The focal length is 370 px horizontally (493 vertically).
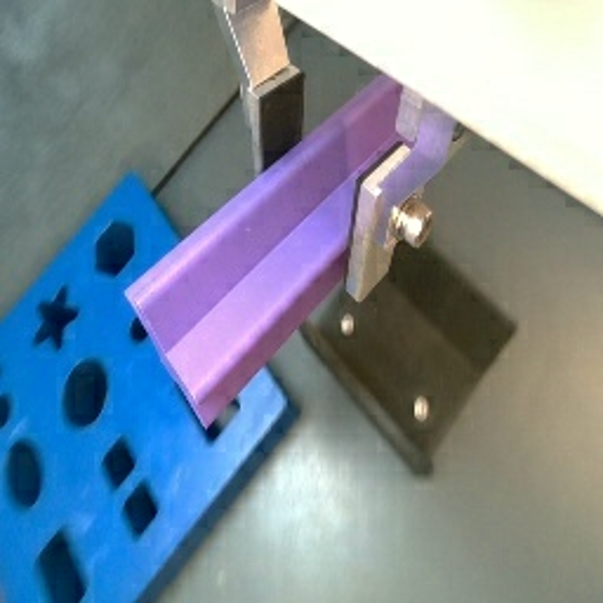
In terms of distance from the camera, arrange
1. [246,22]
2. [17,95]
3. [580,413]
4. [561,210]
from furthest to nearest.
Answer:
[17,95], [561,210], [580,413], [246,22]

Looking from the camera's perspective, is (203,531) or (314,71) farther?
(314,71)

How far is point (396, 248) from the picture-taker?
11.82 inches

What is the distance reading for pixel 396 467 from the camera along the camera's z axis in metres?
0.282

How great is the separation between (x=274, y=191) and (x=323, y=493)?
0.701ft

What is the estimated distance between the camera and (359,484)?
0.285 m

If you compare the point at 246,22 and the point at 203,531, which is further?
the point at 203,531

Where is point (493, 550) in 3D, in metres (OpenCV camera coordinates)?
(0.139, 0.129, 0.256)

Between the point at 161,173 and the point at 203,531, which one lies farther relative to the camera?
the point at 161,173

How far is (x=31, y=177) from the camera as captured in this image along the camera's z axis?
13.63 inches

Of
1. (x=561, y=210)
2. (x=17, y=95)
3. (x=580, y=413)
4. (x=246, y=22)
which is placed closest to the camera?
(x=246, y=22)

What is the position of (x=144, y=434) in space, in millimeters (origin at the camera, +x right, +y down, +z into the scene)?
(-113, 74, 278)

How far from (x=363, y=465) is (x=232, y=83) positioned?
317mm

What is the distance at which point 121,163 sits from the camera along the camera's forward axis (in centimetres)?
37.2

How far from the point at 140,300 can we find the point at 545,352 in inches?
11.59

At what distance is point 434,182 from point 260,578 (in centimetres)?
29.1

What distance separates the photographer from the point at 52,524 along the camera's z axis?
276mm

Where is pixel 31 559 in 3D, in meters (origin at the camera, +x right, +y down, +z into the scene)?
(-0.195, 0.143, 0.272)

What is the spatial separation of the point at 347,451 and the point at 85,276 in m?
0.254

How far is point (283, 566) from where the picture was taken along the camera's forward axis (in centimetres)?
28.1

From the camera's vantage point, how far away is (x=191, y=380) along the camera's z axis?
0.111m

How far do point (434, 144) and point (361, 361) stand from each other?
20.9 centimetres

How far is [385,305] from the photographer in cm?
30.8
